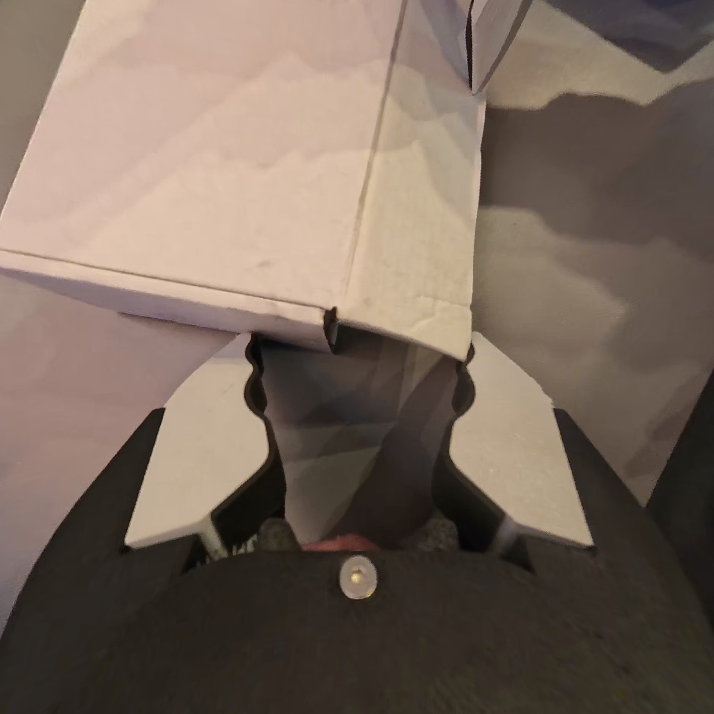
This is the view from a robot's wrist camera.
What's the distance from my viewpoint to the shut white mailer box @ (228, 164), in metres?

0.099

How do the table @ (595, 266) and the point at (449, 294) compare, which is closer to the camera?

point at (449, 294)

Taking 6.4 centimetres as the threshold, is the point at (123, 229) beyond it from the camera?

yep

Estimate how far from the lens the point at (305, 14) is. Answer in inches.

4.3

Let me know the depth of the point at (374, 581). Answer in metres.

0.049

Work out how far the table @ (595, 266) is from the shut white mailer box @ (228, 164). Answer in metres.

0.166

